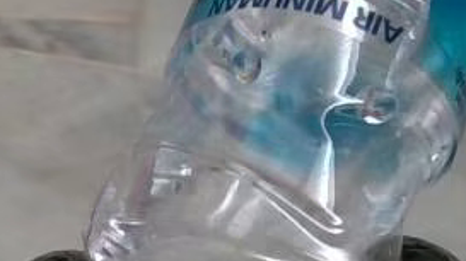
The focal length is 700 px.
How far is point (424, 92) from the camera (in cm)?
9.6
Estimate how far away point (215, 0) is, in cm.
10.6
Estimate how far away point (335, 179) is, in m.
0.09
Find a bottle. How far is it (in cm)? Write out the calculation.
Position in the image: (332, 52)
Edge pixels: (149, 121), (404, 215)
Apparent size = √((404 − 149)² + (215 − 121)²) = 272 px
Physical size ≈ 4.0 cm
Distance from the camera = focal length × physical size ÷ apparent size = 700 × 4.0 ÷ 272 = 10.3 cm
